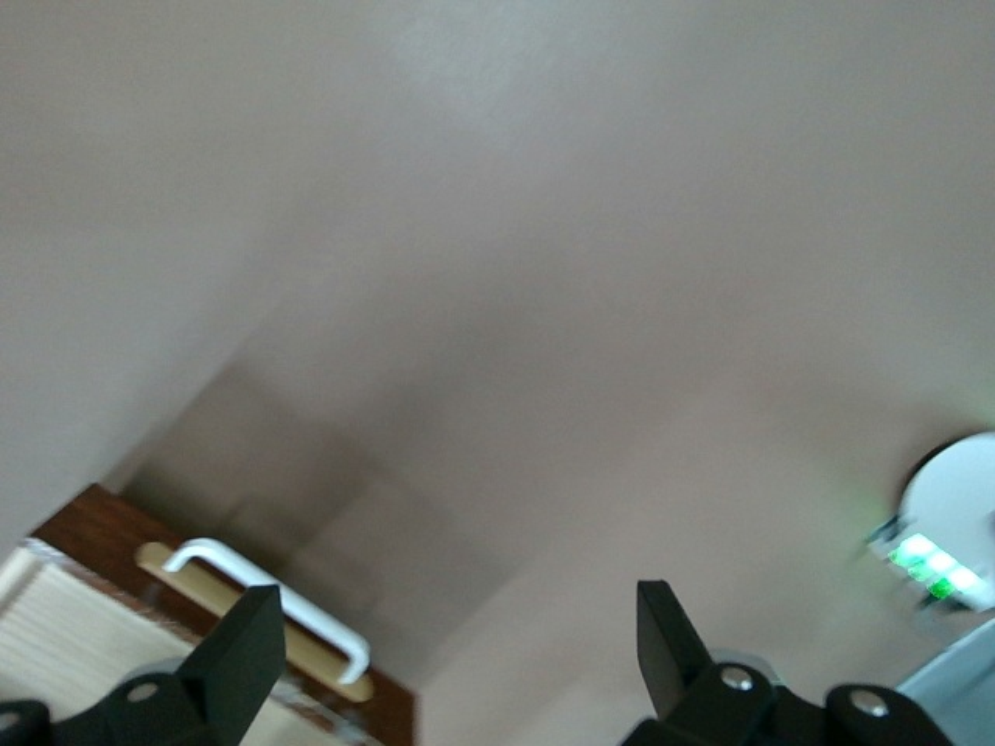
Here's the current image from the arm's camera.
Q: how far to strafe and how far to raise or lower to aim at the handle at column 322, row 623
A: 12.1cm left / 16.0cm down
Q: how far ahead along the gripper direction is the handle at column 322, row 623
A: 27.2cm
